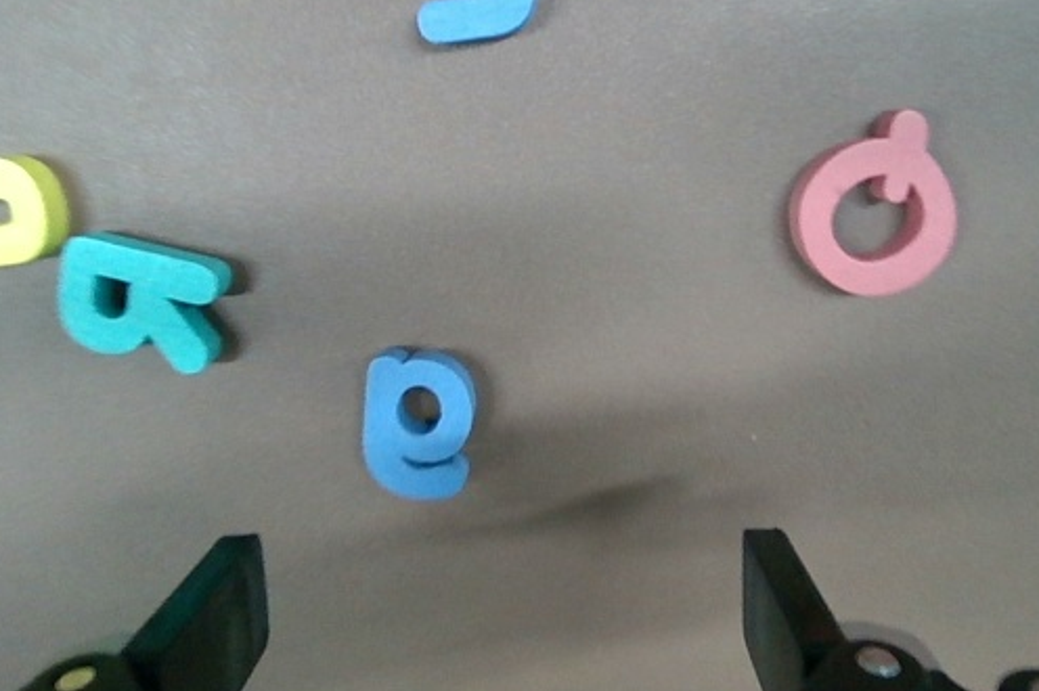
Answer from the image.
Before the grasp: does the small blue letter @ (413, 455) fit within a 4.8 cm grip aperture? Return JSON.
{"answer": true}
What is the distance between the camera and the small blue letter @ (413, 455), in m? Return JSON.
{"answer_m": 0.183}
